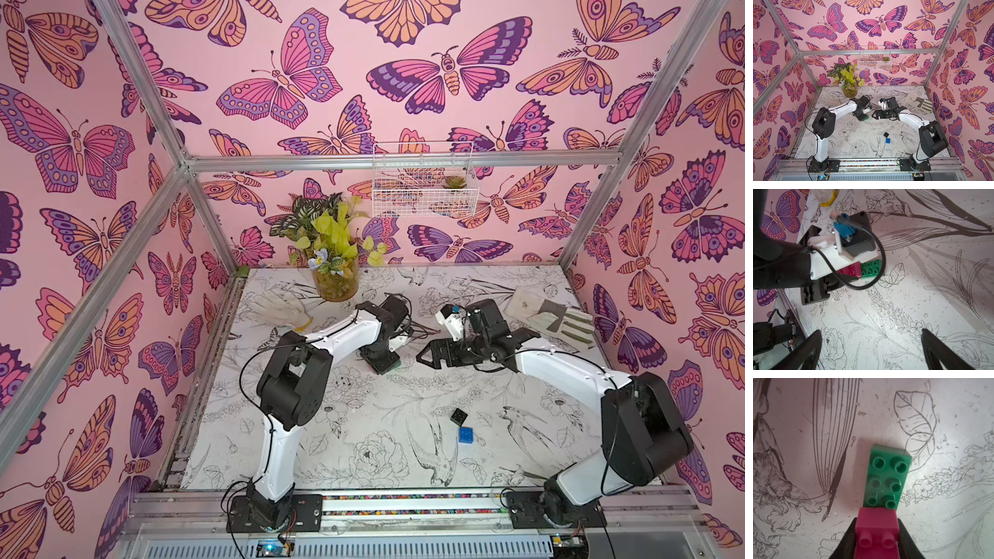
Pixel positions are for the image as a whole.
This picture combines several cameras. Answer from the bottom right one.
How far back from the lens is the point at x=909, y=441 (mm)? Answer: 88
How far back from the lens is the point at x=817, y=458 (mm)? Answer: 102
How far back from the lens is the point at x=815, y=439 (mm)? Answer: 95
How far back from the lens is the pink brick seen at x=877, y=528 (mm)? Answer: 73
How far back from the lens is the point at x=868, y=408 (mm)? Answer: 81
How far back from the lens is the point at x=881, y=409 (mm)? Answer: 81
